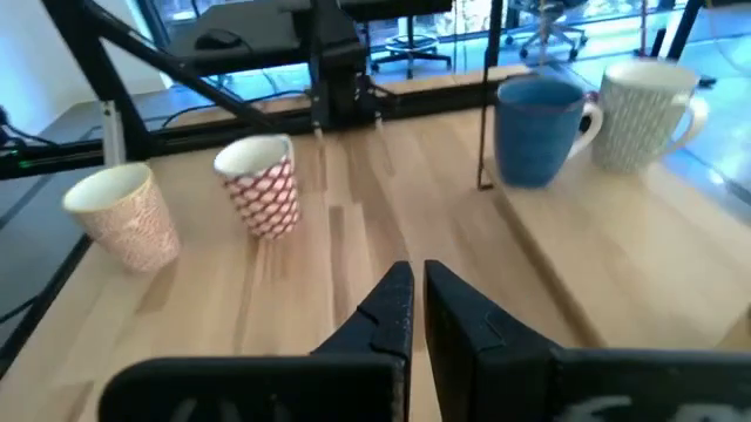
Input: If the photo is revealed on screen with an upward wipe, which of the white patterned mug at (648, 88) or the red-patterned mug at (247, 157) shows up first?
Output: the red-patterned mug
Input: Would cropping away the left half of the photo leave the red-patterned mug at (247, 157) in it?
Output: no
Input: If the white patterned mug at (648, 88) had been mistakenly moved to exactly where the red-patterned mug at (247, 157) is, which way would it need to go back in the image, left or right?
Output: right
